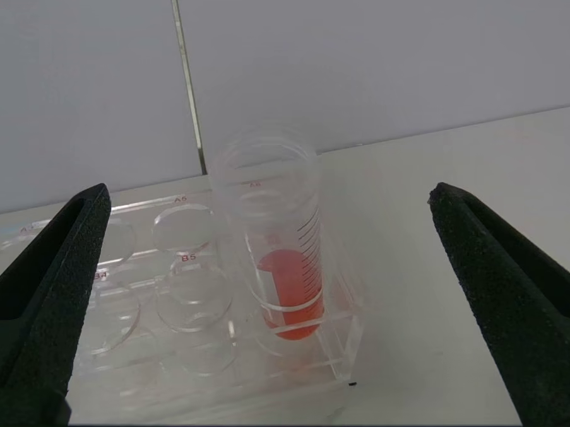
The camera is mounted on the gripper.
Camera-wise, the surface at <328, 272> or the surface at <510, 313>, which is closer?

The surface at <510, 313>

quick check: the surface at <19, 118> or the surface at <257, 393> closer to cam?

The surface at <257, 393>

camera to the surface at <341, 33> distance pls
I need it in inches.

11.1in

